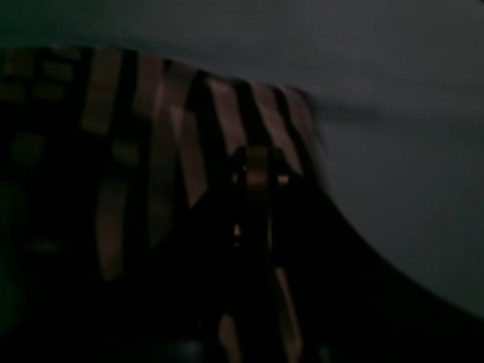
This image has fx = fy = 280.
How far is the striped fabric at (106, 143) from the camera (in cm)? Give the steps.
Physical size ≈ 20.8 cm
Opposite edges: (8, 188), (247, 81)
Size in pixels = sqrt((247 - 8)^2 + (188 - 81)^2) = 262 px
Depth = focal length * physical size / size in pixels = 280 * 20.8 / 262 = 22.2 cm
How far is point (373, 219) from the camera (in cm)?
22.1
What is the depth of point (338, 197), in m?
0.22
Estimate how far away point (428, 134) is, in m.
0.23
